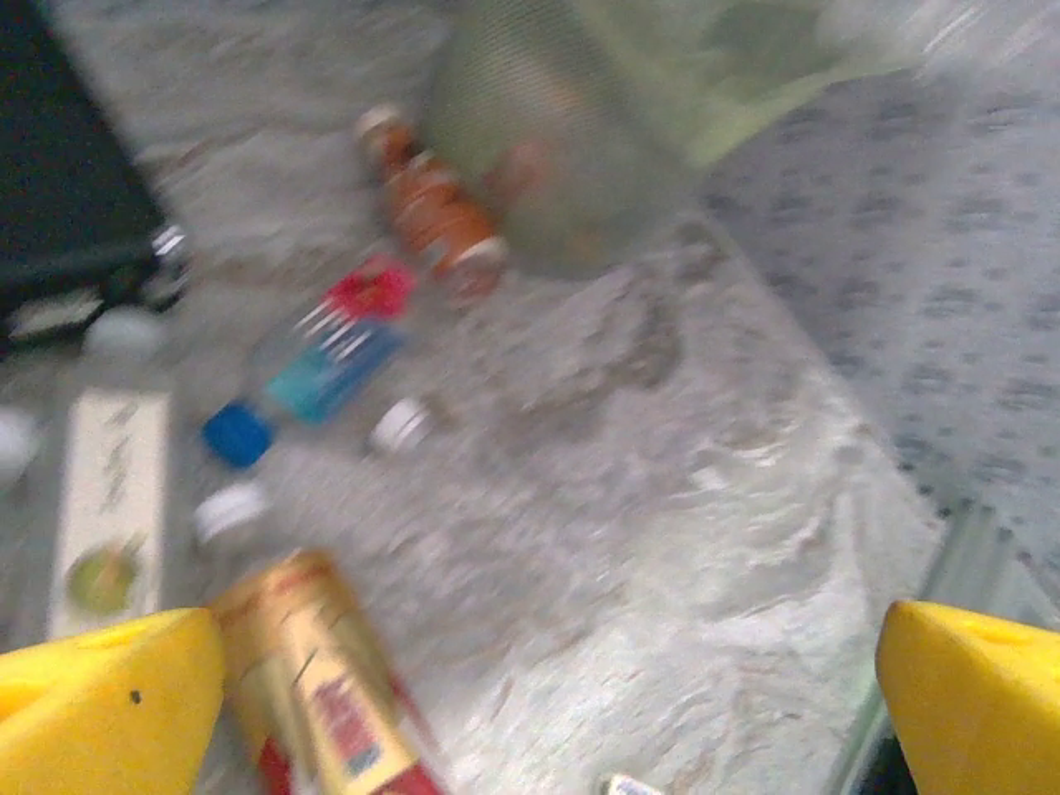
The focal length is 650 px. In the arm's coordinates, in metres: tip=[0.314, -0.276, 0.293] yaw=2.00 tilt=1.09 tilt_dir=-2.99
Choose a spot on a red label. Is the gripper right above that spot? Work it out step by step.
Red label: at (323, 696)
Spot straight below the gripper: (300, 747)
Gap right in the picture ≈ 0.006 m
Gap up in the picture ≈ 0.018 m
Picture right, in the arm's axes = (cos(yaw), sin(yaw)) = (cos(2.00), sin(2.00)) = (-0.416, 0.909)
Picture up, in the arm's axes = (-sin(yaw), cos(yaw)) = (-0.909, -0.416)
Move = gap right * picture right + gap up * picture up = 0.006 * (-0.416, 0.909) + 0.018 * (-0.909, -0.416) = (-0.019, -0.002) m
New position = tip + move = (0.314, -0.276) + (-0.019, -0.002) = (0.295, -0.278) m
Length of the move = sqrt((-0.019)^2 + (-0.002)^2) = 0.019 m
Lined up (within 0.02 m)? 0.019 < 0.02, so yes
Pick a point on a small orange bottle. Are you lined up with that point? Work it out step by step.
Small orange bottle: at (434, 207)
Spot straight below the gripper: (300, 747)
Gap right in the picture ≈ 0.024 m
Gap up in the picture ≈ 0.312 m
Picture right, in the arm's axes = (cos(yaw), sin(yaw)) = (cos(2.00), sin(2.00)) = (-0.416, 0.909)
Picture up, in the arm's axes = (-sin(yaw), cos(yaw)) = (-0.909, -0.416)
Move = gap right * picture right + gap up * picture up = 0.024 * (-0.416, 0.909) + 0.312 * (-0.909, -0.416) = (-0.294, -0.108) m
New position = tip + move = (0.314, -0.276) + (-0.294, -0.108) = (0.020, -0.384) m
Length of the move = sqrt((-0.294)^2 + (-0.108)^2) = 0.313 m
Lined up (within 0.02 m)? 0.313 >= 0.02, so no
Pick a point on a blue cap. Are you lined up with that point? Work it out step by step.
Blue cap: at (239, 434)
Spot straight below the gripper: (300, 747)
Gap right in the picture ≈ -0.051 m
Gap up in the picture ≈ 0.133 m
Picture right, in the arm's axes = (cos(yaw), sin(yaw)) = (cos(2.00), sin(2.00)) = (-0.416, 0.909)
Picture up, in the arm's axes = (-sin(yaw), cos(yaw)) = (-0.909, -0.416)
Move = gap right * picture right + gap up * picture up = -0.051 * (-0.416, 0.909) + 0.133 * (-0.909, -0.416) = (-0.100, -0.102) m
New position = tip + move = (0.314, -0.276) + (-0.100, -0.102) = (0.214, -0.378) m
Length of the move = sqrt((-0.100)^2 + (-0.102)^2) = 0.143 m
Lined up (within 0.02 m)? 0.143 >= 0.02, so no
